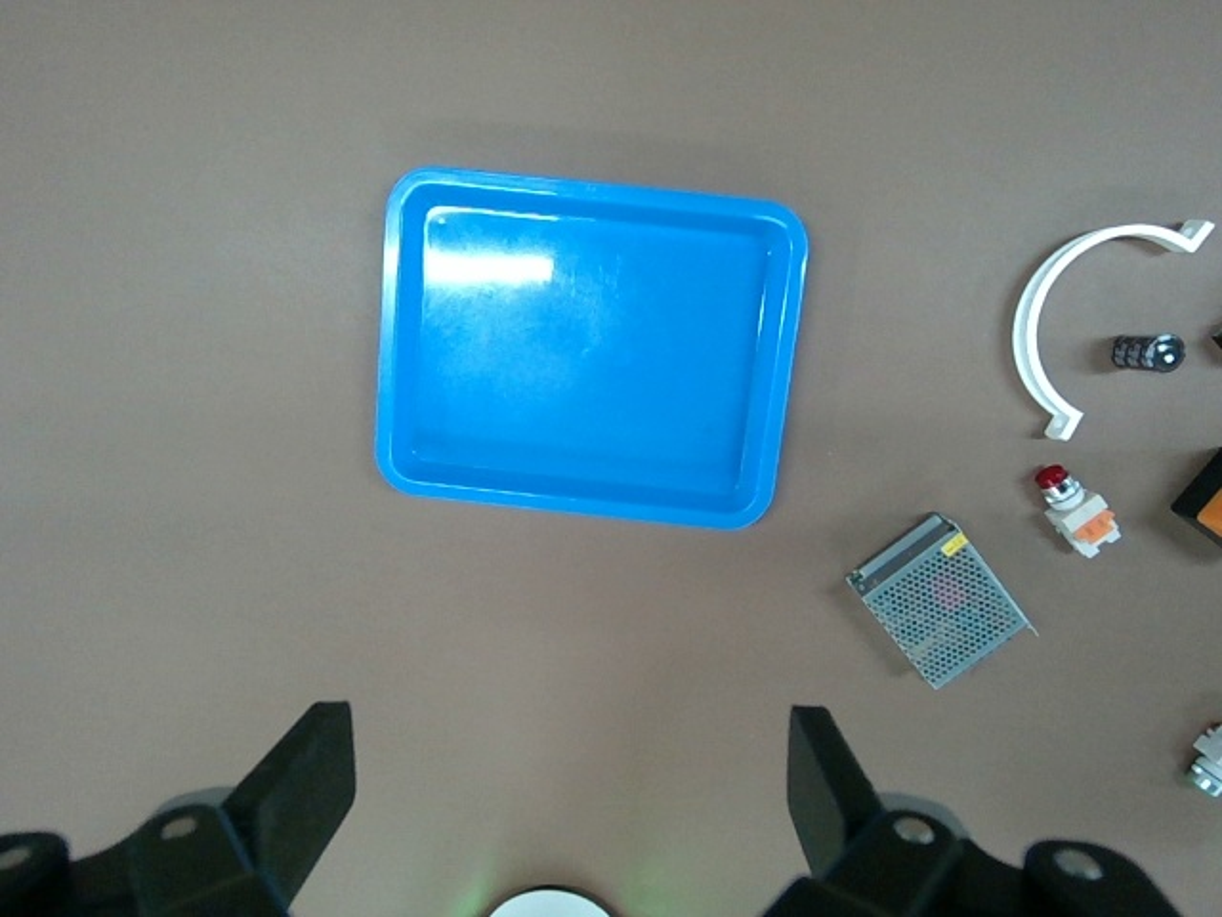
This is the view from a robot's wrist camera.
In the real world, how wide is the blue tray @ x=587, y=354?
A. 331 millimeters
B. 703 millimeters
A
